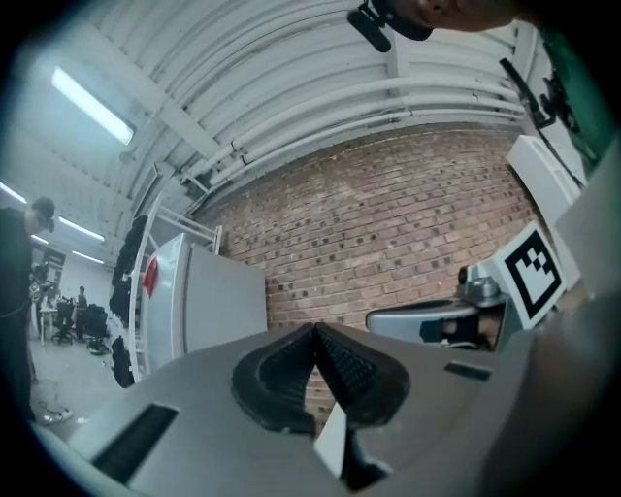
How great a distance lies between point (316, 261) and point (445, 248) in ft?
2.487

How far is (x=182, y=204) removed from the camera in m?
1.545

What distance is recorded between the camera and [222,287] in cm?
58.6

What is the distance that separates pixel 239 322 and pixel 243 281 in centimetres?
21.3

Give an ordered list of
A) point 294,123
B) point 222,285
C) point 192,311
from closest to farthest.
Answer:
point 192,311
point 222,285
point 294,123

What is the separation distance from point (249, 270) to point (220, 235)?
69.8 cm

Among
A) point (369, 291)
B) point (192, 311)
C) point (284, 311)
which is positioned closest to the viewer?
point (192, 311)

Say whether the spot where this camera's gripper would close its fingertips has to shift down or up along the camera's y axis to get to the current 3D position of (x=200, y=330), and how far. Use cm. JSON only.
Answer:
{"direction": "down", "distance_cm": 25.3}

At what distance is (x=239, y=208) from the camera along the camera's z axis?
138.5 cm

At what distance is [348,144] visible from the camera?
1.148 meters

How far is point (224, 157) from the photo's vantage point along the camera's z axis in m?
1.116

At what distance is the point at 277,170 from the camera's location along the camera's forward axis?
1.371 meters

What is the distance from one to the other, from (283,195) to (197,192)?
4.243 feet

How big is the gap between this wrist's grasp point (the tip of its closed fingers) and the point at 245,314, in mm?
716

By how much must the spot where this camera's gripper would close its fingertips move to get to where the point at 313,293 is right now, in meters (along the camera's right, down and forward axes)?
(0.006, 0.216, 0.729)

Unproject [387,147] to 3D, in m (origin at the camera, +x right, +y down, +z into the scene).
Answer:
(0.630, -0.838, 0.991)

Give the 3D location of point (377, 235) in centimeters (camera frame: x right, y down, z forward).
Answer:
(38.8, -7.4, 81.2)

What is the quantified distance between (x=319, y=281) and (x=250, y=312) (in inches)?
16.63

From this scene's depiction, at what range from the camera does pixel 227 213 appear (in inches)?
56.80

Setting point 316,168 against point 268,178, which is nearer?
point 316,168

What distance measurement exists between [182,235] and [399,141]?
5.232 feet

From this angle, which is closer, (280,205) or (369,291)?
(369,291)

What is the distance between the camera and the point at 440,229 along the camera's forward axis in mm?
682

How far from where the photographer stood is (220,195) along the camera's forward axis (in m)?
1.661

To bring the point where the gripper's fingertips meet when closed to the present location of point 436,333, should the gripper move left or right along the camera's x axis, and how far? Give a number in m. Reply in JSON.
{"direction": "right", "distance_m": 0.096}

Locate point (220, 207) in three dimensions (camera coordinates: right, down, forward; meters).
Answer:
(-1.085, -0.488, 1.553)

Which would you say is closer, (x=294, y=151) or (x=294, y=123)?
(x=294, y=123)
